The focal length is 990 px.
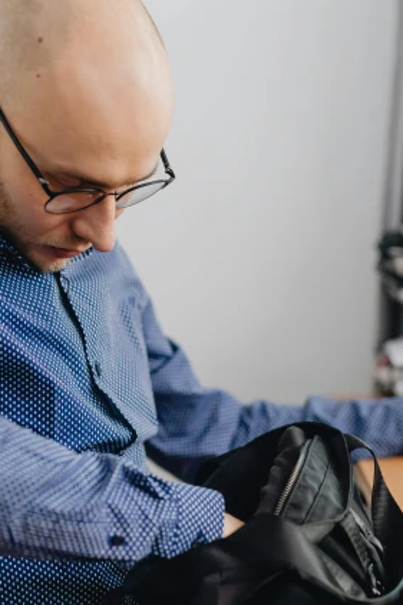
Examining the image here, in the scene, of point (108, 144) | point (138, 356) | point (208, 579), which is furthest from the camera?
point (138, 356)

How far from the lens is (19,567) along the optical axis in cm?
104

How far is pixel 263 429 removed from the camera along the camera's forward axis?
1.47 metres

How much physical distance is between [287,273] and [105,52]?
910mm

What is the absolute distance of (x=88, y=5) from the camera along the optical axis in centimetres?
103

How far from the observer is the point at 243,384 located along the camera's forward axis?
190 cm

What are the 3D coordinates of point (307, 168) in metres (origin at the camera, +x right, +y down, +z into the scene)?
(0.19, -0.25, 1.83)

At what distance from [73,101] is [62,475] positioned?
1.24 ft

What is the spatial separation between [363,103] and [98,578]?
107cm

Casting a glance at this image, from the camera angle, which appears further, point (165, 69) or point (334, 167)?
point (334, 167)

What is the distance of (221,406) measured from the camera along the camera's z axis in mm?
1468

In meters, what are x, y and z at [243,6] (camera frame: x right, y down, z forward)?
(0.07, -0.52, 1.77)

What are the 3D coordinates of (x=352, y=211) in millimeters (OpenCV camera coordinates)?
(279, -169, 1847)

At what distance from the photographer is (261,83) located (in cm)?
180

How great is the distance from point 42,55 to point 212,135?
82cm

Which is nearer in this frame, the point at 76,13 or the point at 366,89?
the point at 76,13

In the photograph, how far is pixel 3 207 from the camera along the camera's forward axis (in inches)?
43.0

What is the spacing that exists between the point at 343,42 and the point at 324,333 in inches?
21.0

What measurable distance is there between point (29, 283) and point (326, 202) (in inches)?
32.5

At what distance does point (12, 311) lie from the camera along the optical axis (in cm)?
112

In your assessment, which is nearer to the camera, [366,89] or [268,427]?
[268,427]

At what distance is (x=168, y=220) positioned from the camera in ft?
6.02

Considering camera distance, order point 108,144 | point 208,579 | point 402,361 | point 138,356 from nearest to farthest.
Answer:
1. point 208,579
2. point 108,144
3. point 138,356
4. point 402,361
